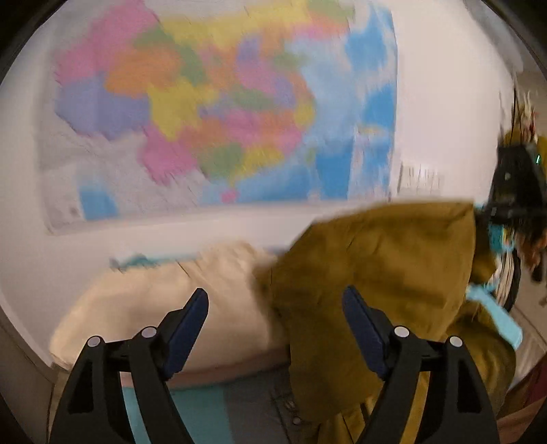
Would you say the coloured wall map at (x=222, y=119) is behind the cream garment at (x=154, y=307), depth-wise, from the camera's view?
Answer:
Yep.
whats closer to the camera pixel (x=268, y=369) or pixel (x=235, y=255)
Answer:
pixel (x=268, y=369)
Find the distance between pixel (x=236, y=245) and the camera. I need it in centimetres. Digits only.
Answer:
43.8
Please compute the straight-line distance between the cream garment at (x=154, y=307) and pixel (x=131, y=324). I need it in centimetres. Digits only.
Answer:
4.8
How far away from the viewer does pixel (x=131, y=324) sit? I need it in centimetres. Digits only.
Answer:
23.5
Could you estimate how far pixel (x=280, y=350) is from the camera? I need it in centimetres. Digits only.
Answer:
26.4
distance camera pixel (x=223, y=386)
I need it in centimetres. Digits only.
Answer:
23.7
